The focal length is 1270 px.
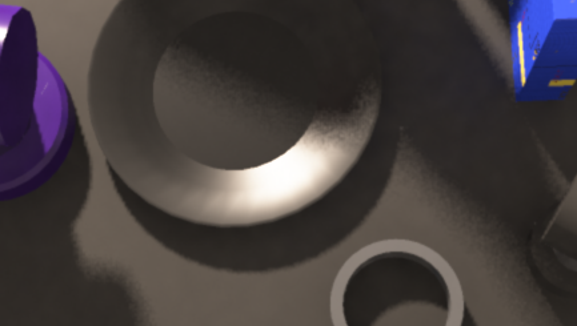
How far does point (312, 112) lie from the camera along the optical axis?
946 millimetres

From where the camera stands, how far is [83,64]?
96.7 centimetres

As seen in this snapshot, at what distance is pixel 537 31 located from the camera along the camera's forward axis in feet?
2.76

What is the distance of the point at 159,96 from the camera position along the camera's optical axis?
0.95m

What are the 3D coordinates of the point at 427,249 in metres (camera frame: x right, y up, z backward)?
(0.098, -0.061, -0.898)

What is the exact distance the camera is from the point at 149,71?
0.96m

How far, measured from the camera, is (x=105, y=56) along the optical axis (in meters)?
0.95

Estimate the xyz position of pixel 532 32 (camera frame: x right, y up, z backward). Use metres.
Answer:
(0.164, 0.088, -0.862)

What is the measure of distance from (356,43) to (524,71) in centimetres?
12.6

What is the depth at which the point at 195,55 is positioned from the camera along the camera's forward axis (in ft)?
3.15

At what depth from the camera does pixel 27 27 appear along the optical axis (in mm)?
832

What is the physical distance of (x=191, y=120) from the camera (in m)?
0.95

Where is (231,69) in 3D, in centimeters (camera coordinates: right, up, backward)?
(-4.3, 7.0, -95.7)
